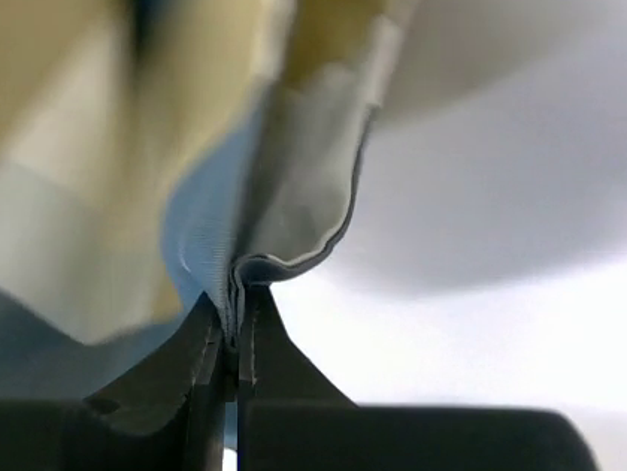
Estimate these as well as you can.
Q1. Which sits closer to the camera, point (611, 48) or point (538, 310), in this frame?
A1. point (611, 48)

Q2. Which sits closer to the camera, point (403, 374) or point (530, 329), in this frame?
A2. point (530, 329)

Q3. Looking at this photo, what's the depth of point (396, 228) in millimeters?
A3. around 287 mm

